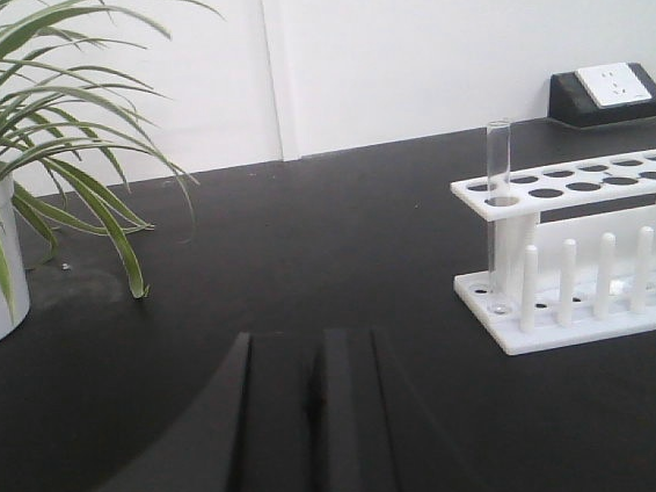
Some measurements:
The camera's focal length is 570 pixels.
**Does the surface at [427, 16] appear deeper in the image than the surface at [162, 384]?**
Yes.

**Which object has the greater depth, the slimmer test tube @ [498, 199] or the surface at [425, 445]?**
The slimmer test tube @ [498, 199].

**Depth of the surface at [268, 185] from the viewer?**
788 millimeters.

**how far away is the surface at [31, 187] from the camera in this shot**
838 millimeters.

**Estimate the camera's range to the surface at [591, 51].**
932 millimeters.

**How far away does the surface at [35, 28] sit from the point where this was shot?**
436 millimeters.

**Give an estimate of the distance between the slimmer test tube @ [498, 199] and the surface at [425, 445].**
359 millimeters.

